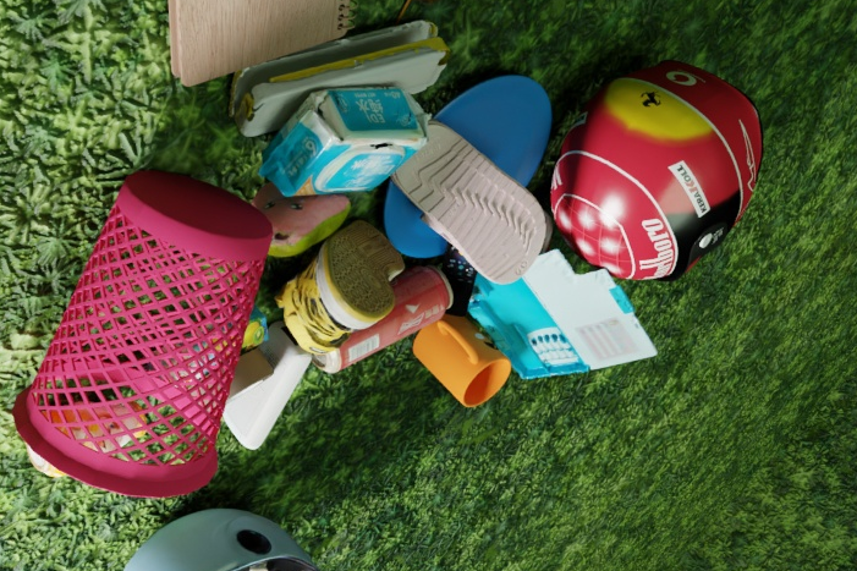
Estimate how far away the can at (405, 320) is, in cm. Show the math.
Edge pixels: (329, 373), (440, 271)
Physical span across the line of sight ≈ 16.5 cm
Apparent span = √((440 - 329)² + (373 - 271)²) = 151 px
Focal length ≈ 1120 px
Depth = focal length · physical span / apparent span = 1120 · 16.5 / 151 = 122.4 cm
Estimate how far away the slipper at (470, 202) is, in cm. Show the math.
Edge pixels: (413, 155), (534, 260)
Physical span across the line of sight ≈ 16.2 cm
Apparent span = √((534 - 413)² + (260 - 155)²) = 160 px
Depth = focal length · physical span / apparent span = 1120 · 16.2 / 160 = 113.4 cm
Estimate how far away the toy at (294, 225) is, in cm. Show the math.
Edge pixels: (251, 203), (350, 202)
Physical span across the line of sight ≈ 8.8 cm
Apparent span = √((350 - 251)² + (203 - 202)²) = 99 px
Depth = focal length · physical span / apparent span = 1120 · 8.8 / 99 = 99.6 cm
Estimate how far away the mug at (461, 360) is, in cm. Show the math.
Edge pixels: (428, 325), (495, 393)
Physical span across the line of sight ≈ 11.6 cm
Apparent span = √((495 - 428)² + (393 - 325)²) = 95 px
Depth = focal length · physical span / apparent span = 1120 · 11.6 / 95 = 136.8 cm
